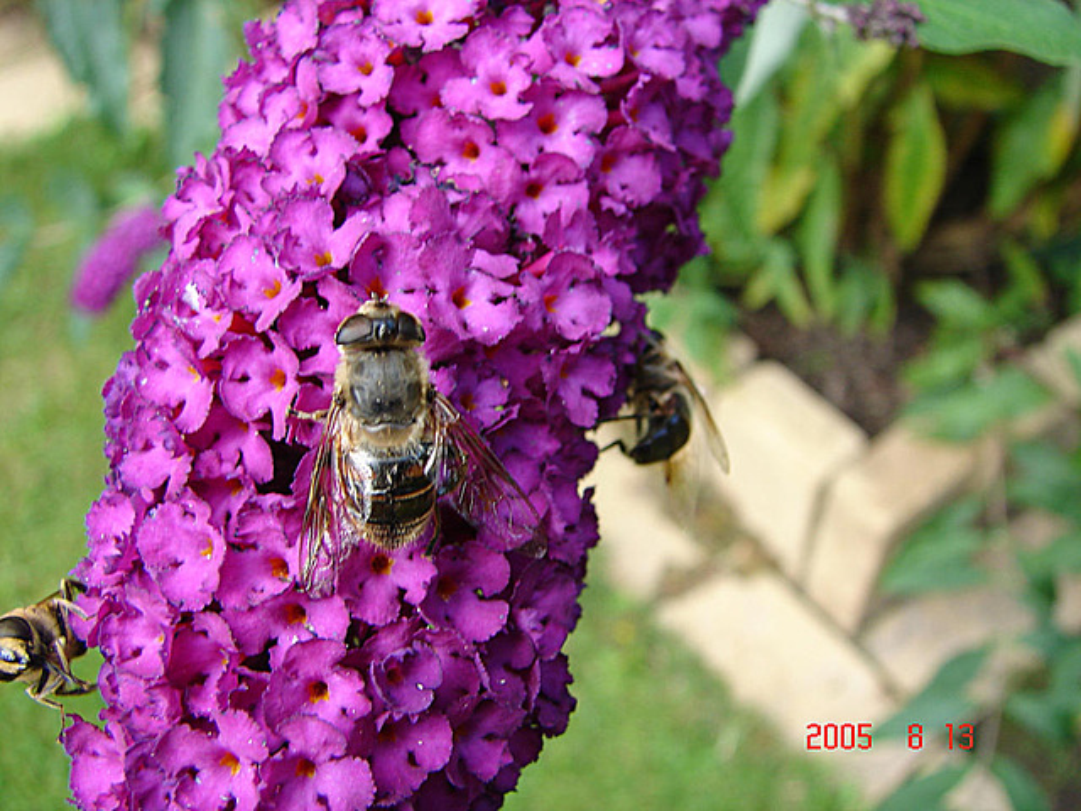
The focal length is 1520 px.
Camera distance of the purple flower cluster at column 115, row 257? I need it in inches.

23.5

